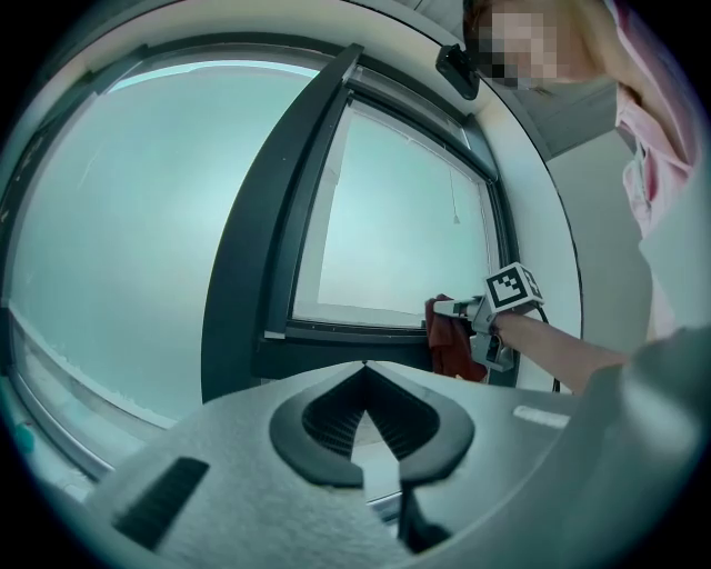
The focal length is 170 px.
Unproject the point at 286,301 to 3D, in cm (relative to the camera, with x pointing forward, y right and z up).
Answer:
(25.5, -11.7, -3.1)

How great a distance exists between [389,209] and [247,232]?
38.0cm

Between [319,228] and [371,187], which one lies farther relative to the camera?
[371,187]

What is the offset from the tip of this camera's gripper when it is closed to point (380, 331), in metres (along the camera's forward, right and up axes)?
(0.225, 0.036, -0.049)

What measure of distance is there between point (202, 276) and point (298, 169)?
28.3 cm

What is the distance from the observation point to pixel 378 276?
422 mm

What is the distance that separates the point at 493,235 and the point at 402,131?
1.980ft

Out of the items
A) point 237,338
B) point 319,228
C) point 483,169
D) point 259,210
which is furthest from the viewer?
point 483,169

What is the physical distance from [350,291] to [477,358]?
287 mm

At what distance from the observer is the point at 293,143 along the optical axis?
259mm

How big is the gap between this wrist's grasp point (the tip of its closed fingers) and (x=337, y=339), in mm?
183

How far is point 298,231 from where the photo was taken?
0.907ft

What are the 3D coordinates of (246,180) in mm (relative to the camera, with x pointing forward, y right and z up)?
(222, -186, 168)

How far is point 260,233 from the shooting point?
0.226 m

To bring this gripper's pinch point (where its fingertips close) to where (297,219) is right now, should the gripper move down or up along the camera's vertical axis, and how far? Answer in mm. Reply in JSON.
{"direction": "up", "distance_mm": 165}

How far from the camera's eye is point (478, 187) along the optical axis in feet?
2.341

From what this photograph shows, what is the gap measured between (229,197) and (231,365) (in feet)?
1.129

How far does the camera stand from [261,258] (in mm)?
223

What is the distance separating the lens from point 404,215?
1.585 feet

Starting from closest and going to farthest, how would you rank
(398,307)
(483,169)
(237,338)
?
(237,338), (398,307), (483,169)

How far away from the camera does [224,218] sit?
0.958ft

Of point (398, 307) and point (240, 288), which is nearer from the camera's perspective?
point (240, 288)

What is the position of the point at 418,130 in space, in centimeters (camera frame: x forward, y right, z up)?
(49.9, 22.8, 58.7)

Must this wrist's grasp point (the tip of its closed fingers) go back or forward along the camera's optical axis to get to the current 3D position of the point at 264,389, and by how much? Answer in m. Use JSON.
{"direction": "back", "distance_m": 0.041}

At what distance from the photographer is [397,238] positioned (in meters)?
0.460

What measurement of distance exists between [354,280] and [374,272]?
58 millimetres

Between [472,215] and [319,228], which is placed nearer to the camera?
[319,228]
